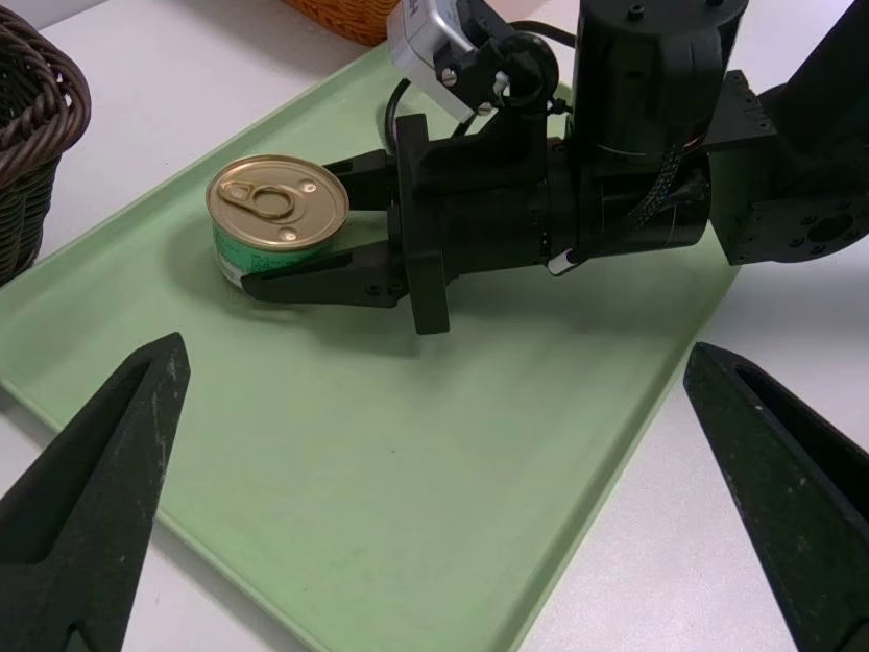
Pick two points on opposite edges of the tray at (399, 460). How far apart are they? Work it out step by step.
Actual size ≈ 27.3 cm
Opposite edges: (114, 217), (600, 503)
Size in pixels = √((600 - 114)² + (503 - 217)²) = 564 px
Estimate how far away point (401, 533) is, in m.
0.28
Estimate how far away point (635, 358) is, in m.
0.35
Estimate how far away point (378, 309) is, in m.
0.34
